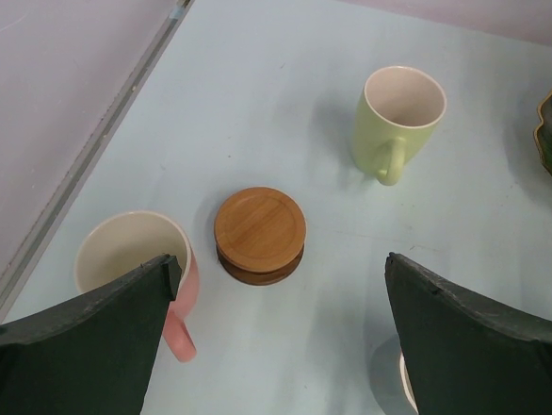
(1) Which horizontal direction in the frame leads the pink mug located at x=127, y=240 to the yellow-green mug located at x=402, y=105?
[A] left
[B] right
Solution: B
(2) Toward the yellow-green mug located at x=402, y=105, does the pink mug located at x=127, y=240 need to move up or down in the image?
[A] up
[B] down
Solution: A
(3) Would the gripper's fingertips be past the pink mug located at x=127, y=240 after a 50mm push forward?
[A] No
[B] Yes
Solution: A
